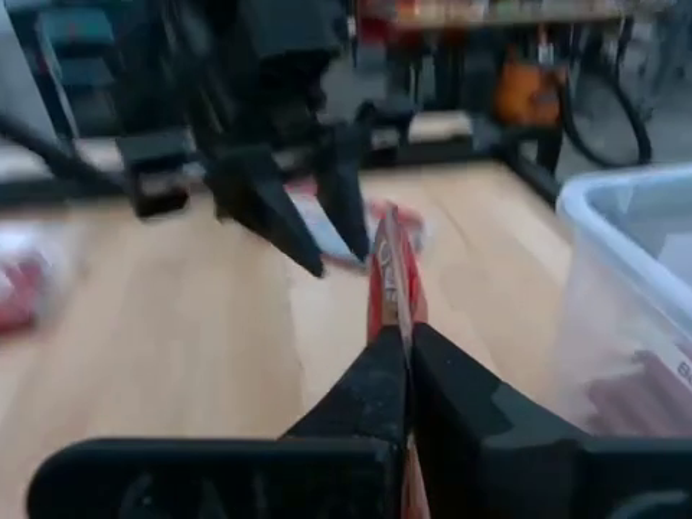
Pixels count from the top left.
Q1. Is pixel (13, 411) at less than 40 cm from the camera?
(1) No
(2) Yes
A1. (2) Yes

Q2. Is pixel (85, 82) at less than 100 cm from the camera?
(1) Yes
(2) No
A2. (2) No

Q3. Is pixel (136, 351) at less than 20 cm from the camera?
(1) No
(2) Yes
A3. (1) No

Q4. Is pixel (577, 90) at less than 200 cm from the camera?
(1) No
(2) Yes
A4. (1) No

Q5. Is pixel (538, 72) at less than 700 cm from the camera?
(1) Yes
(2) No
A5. (1) Yes

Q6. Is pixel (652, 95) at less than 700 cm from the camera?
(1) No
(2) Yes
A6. (2) Yes

